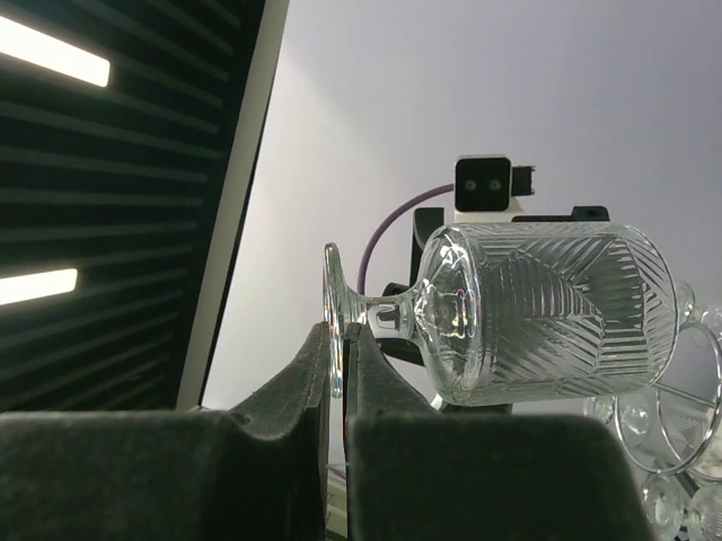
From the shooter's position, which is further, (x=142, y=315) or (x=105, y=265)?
(x=142, y=315)

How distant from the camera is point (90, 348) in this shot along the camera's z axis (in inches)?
95.60

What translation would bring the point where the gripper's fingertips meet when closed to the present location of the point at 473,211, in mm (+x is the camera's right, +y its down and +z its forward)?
(89, -67, 190)

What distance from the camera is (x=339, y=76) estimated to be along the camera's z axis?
846 mm

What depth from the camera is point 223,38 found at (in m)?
2.481

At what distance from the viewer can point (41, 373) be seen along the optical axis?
2.198m

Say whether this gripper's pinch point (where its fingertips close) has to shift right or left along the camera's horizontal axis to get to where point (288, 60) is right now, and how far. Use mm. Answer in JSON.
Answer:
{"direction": "left", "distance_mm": 145}

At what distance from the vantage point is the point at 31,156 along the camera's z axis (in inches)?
68.47

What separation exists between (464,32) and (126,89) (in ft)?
6.043

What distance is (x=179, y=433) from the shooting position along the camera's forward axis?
33 millimetres

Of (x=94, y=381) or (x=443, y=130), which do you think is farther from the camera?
(x=94, y=381)

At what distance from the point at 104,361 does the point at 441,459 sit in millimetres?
2988

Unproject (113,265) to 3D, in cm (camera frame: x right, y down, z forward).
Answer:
(-134.5, -4.4, 234.8)

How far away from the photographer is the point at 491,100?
78.5 centimetres

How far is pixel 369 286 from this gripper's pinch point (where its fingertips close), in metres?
0.725

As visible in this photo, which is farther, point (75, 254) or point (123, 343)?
point (123, 343)

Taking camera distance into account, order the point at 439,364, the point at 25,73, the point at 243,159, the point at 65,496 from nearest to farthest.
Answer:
the point at 65,496 < the point at 439,364 < the point at 25,73 < the point at 243,159

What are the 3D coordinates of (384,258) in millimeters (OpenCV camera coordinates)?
(37, -29, 853)

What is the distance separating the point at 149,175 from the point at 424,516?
2.622 metres

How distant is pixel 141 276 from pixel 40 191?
32.87 inches

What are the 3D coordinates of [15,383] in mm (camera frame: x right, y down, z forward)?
(-1675, 528, 2093)

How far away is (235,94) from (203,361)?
1876mm

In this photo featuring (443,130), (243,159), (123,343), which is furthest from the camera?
(243,159)

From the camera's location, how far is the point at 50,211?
74.74 inches

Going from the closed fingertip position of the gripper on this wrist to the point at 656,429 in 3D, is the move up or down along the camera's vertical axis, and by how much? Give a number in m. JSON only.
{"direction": "down", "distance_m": 0.150}

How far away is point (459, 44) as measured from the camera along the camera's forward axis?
78.3cm
